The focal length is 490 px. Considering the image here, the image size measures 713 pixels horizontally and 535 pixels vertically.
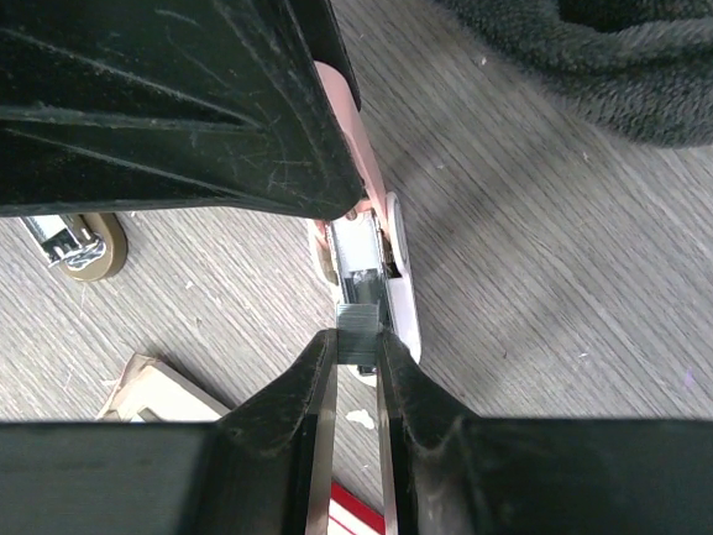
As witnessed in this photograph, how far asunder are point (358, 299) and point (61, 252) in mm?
113

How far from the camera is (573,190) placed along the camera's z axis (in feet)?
0.511

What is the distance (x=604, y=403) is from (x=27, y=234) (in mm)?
229

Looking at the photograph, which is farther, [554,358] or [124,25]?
[554,358]

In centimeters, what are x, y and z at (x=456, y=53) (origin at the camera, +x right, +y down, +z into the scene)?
(3.2, -6.9, 15.7)

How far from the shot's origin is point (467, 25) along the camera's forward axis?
0.341 feet

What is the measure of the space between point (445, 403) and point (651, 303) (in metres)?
0.106

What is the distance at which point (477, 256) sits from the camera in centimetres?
16.5

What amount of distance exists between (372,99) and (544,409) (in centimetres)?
12.2

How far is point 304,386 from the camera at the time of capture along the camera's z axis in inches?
3.84

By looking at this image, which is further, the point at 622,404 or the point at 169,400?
the point at 169,400

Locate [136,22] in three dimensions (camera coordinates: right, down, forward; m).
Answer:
(-0.028, -0.031, 0.062)

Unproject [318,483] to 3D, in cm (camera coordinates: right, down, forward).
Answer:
(-0.6, 3.7, 8.1)

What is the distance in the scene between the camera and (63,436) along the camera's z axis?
0.110 ft

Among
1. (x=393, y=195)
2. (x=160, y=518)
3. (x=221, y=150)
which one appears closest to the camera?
(x=160, y=518)

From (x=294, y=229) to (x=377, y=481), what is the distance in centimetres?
10.1

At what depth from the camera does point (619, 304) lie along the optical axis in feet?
0.518

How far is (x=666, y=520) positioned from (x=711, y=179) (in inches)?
6.10

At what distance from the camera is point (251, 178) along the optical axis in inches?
3.78

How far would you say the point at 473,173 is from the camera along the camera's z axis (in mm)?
161

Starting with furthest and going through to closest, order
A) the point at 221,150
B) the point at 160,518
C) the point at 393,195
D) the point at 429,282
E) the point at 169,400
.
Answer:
1. the point at 169,400
2. the point at 429,282
3. the point at 393,195
4. the point at 221,150
5. the point at 160,518

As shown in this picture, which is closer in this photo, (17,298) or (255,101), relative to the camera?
(255,101)

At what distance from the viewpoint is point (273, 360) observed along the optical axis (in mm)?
184
